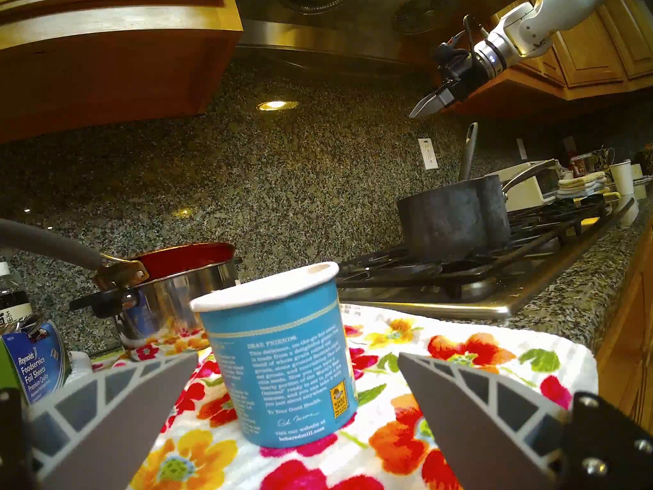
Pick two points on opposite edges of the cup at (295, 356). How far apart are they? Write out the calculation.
Actual size: about 6.7 cm
Edges: (223, 377), (345, 343)
Apparent size = sqrt((345 - 223)^2 + (377 - 343)^2) = 127 px
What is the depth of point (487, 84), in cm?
91.6
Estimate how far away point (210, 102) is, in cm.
70.6
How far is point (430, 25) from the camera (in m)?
0.847
